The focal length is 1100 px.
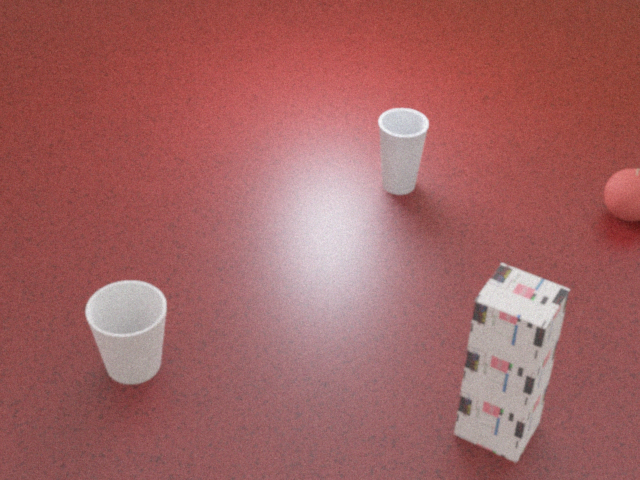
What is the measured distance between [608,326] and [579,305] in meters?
0.048

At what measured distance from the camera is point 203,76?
5.975 feet

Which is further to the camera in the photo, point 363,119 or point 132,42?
point 132,42

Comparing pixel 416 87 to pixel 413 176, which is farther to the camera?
pixel 416 87

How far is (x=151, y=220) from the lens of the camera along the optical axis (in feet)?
5.044

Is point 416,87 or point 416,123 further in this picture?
point 416,87

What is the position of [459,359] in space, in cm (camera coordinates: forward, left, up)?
(134.8, -17.0, -14.6)

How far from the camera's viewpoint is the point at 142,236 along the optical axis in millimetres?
1511

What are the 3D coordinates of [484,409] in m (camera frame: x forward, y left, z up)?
(1.208, -0.180, -0.185)

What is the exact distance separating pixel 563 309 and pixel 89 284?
2.049 ft

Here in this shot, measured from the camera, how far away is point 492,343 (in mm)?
1143

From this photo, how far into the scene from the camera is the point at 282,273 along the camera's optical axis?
1460 mm

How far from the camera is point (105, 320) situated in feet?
4.299

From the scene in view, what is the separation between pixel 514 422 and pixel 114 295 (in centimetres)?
48.5

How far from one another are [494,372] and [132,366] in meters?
0.418

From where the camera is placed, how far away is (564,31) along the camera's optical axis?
77.05 inches

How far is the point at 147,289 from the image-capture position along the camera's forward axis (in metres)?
1.301
